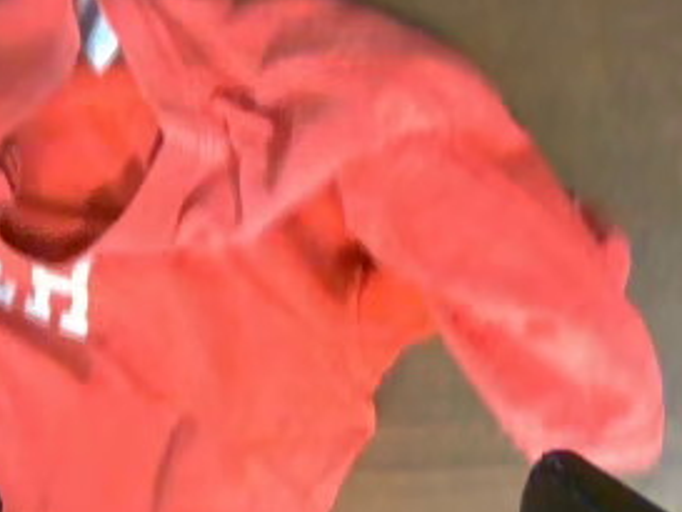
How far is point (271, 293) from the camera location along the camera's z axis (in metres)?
0.367

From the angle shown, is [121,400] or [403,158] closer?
[403,158]

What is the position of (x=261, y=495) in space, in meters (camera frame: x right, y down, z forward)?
(-0.037, 0.108, 0.375)

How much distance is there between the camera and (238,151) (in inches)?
13.28

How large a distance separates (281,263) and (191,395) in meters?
0.077

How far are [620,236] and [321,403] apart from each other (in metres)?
0.143

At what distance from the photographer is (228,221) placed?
1.139 ft

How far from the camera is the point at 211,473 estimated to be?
0.380 metres

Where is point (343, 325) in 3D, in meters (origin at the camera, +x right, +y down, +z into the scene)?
(0.000, 0.030, 0.360)

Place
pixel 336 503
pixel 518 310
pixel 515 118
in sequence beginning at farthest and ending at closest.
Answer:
pixel 336 503 > pixel 515 118 > pixel 518 310

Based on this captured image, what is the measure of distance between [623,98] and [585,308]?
87 mm

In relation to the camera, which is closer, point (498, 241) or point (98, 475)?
point (498, 241)

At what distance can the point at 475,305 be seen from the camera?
1.032 ft

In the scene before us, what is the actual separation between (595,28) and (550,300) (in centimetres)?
11.2

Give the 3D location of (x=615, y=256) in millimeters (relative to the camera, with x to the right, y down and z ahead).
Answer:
(103, -1, 321)

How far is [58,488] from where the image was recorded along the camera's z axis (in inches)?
15.71

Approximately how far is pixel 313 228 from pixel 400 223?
50 millimetres

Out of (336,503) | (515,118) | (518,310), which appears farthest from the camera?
(336,503)

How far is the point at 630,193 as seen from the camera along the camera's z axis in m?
0.331

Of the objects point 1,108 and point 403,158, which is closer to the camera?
point 403,158

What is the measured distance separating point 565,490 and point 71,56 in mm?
332

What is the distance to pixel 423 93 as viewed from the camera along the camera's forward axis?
1.050 feet

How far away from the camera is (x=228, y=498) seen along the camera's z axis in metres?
0.379
